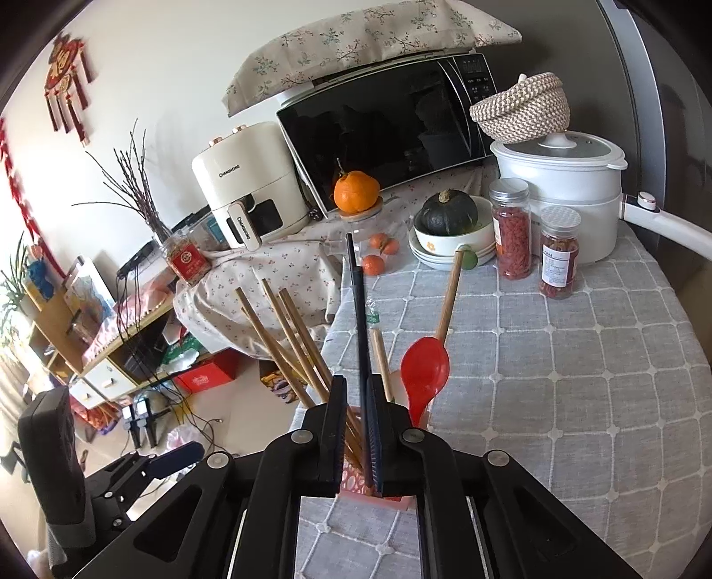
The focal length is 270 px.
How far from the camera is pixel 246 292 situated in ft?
2.048

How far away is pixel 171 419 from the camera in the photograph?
92.5cm

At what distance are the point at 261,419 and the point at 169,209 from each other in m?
0.787

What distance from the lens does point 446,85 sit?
375mm

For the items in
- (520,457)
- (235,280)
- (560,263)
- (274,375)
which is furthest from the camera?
(274,375)

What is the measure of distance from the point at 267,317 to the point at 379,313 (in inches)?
13.53

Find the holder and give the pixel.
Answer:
[356,479]

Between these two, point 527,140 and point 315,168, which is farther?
point 315,168

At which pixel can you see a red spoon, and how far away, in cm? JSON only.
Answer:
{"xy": [422, 370], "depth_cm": 14.2}

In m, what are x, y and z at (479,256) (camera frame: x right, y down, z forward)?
(0.190, -0.088, 0.392)

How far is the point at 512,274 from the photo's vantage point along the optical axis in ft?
1.222

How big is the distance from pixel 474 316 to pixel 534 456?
209mm

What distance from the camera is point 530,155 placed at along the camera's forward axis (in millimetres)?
269

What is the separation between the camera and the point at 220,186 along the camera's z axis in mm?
514

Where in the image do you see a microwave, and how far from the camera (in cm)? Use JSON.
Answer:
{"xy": [387, 129], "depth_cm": 44.1}

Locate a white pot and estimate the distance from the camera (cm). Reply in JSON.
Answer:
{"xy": [574, 187], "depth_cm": 24.4}

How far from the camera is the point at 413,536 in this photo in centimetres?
19.2

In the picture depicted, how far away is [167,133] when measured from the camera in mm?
579

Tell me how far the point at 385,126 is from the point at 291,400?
74.9cm

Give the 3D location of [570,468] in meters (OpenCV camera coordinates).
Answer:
(0.203, 0.148, 0.171)

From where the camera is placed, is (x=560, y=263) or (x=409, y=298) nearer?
(x=560, y=263)
